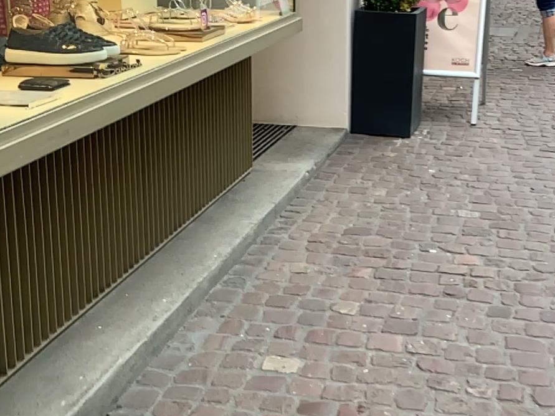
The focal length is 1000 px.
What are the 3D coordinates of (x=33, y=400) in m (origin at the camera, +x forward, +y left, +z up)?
(2.62, 0.63, -0.49)

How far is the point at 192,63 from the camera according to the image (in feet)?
10.1

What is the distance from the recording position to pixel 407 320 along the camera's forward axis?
10.7 feet

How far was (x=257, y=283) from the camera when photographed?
355cm

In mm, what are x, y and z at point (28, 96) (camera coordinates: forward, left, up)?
(2399, 600, 270)

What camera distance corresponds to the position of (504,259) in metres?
3.76

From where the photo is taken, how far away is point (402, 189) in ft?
15.0

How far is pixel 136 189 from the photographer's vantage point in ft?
11.2

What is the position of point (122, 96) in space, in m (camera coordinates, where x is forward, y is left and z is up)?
(2.67, 0.42, 0.30)

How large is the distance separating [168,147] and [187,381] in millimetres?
1054

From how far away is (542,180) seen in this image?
472 cm

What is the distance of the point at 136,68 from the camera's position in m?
2.83

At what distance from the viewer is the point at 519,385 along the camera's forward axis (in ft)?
9.33
